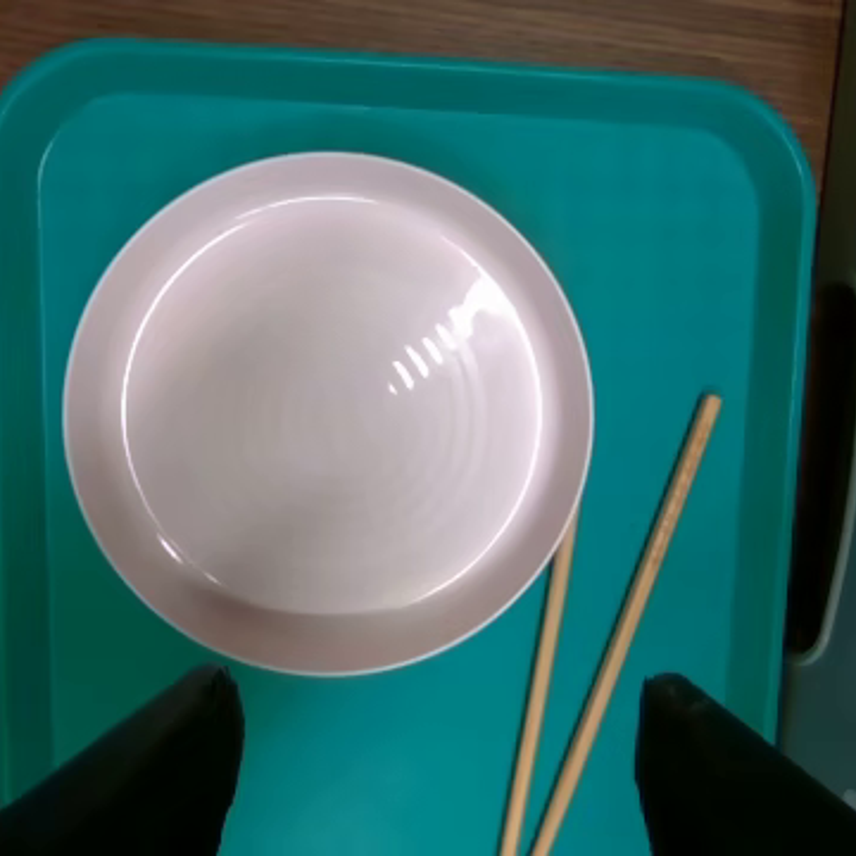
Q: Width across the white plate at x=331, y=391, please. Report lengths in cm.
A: roughly 18.5 cm
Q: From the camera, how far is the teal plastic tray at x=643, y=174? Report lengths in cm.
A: roughly 29.9 cm
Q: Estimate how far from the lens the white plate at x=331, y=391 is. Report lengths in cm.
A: roughly 28.8 cm
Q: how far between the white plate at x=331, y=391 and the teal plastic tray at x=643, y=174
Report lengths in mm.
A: roughly 147 mm
